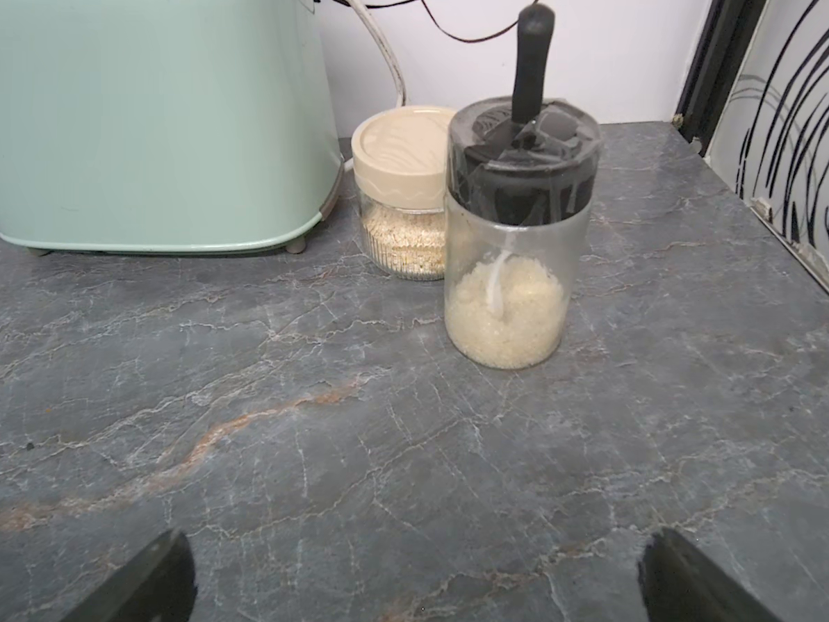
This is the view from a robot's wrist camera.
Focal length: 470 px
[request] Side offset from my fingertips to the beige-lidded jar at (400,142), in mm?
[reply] left 14
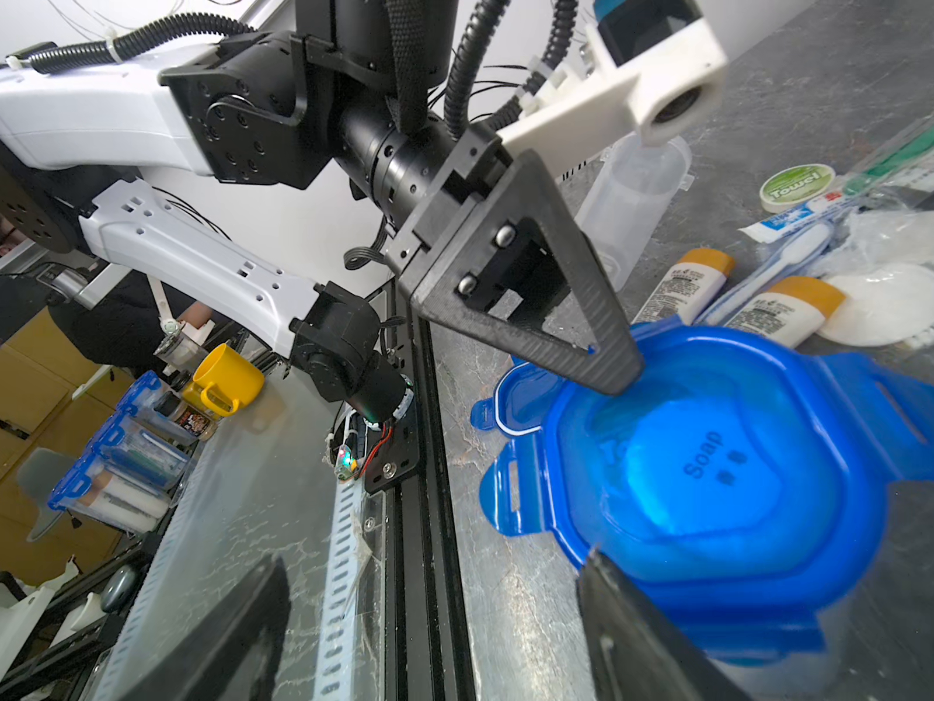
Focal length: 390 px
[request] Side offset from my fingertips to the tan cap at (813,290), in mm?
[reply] right 236
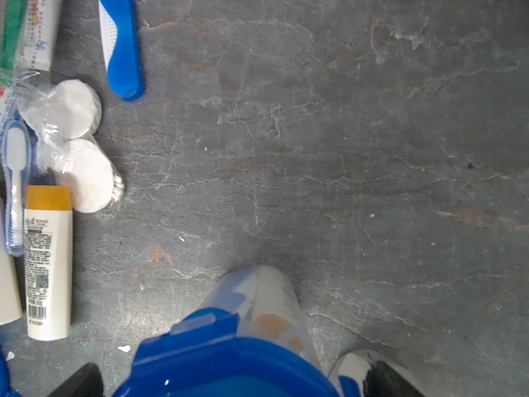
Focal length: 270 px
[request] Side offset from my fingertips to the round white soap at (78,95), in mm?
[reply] left 130
